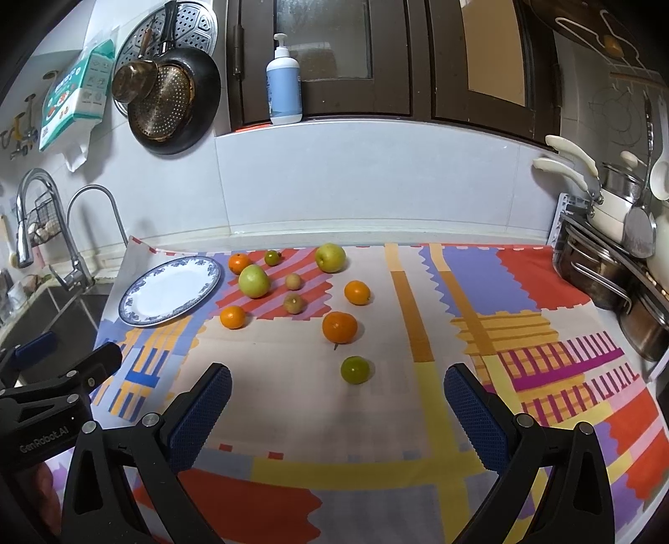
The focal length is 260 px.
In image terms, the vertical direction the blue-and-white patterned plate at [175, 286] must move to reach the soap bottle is up.
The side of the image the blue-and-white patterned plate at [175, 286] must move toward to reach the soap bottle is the right.
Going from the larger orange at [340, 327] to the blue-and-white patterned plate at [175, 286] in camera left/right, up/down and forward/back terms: 31.4 centimetres to the left, 4.9 centimetres up and 13.6 centimetres forward.
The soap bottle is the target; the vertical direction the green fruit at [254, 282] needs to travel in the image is up.
